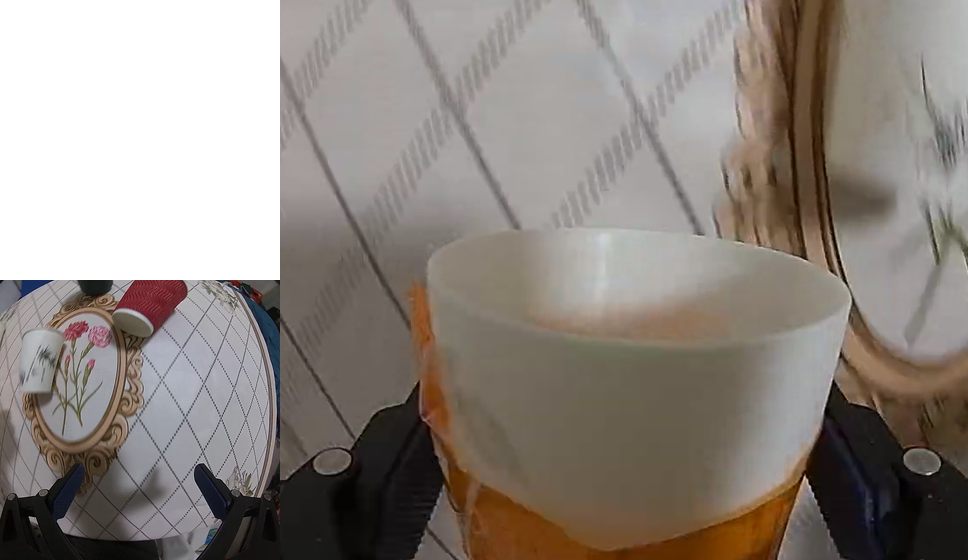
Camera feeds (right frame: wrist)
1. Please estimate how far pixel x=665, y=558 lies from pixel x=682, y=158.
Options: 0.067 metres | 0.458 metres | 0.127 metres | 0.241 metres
0.127 metres
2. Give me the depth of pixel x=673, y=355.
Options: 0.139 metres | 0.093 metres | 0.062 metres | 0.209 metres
0.062 metres
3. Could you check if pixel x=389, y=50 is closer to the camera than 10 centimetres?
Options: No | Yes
No
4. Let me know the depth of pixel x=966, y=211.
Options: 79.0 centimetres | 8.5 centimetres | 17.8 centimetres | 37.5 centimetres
17.8 centimetres
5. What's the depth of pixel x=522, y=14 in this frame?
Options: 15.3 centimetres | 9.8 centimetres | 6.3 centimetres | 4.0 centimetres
15.3 centimetres
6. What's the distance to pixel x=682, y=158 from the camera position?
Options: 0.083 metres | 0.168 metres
0.168 metres
